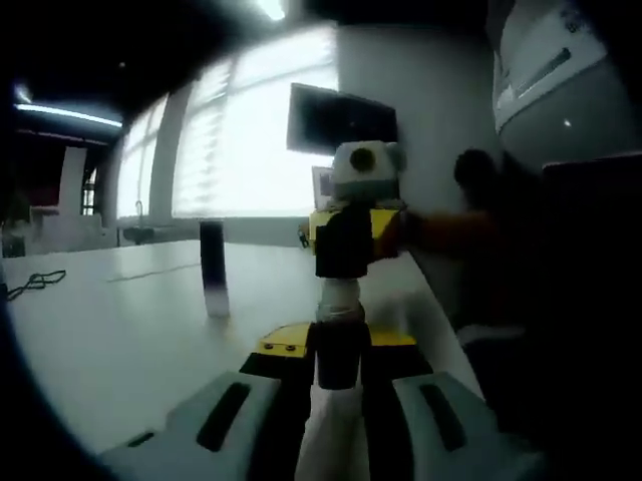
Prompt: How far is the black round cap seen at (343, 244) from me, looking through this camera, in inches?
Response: 4.2

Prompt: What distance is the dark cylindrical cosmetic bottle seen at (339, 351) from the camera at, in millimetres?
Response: 101

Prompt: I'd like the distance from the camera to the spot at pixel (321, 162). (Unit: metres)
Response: 1.362

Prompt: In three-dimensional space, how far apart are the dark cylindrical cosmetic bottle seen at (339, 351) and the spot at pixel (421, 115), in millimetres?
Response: 1418

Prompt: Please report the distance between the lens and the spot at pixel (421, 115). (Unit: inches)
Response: 43.8

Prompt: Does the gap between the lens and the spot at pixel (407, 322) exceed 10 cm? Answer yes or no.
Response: Yes

